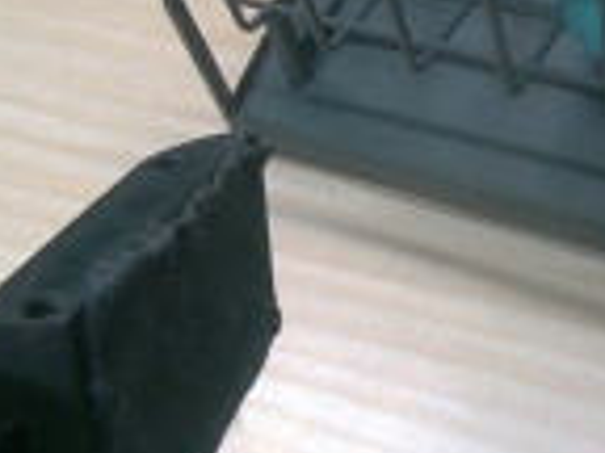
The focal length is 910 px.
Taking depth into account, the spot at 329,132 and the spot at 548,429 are 107 millimeters apart.
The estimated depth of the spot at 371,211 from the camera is 266 millimeters.
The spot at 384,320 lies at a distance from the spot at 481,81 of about 71 millimeters.
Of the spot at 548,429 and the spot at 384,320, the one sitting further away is the spot at 384,320.
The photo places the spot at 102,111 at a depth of 330 millimeters.
